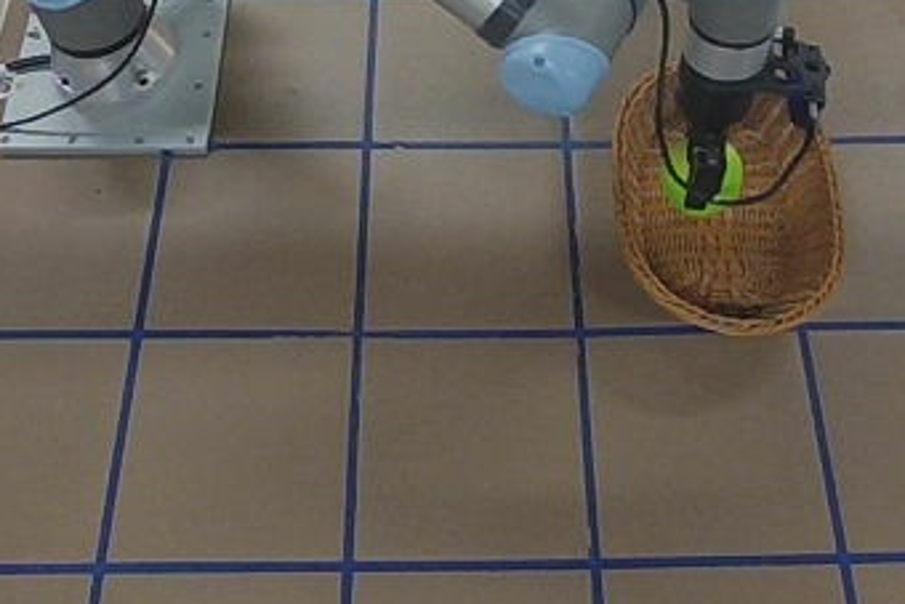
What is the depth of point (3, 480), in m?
0.990
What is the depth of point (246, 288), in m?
1.092
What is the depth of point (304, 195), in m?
1.150
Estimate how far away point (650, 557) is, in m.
0.950
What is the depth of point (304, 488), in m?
0.984
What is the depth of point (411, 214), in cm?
113.8
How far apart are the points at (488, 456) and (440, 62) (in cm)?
50.2
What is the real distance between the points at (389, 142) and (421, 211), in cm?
10.3
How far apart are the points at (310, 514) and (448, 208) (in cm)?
37.0
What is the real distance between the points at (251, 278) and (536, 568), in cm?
43.4
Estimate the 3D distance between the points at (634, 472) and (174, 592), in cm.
46.3
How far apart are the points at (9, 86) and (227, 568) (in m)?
0.656
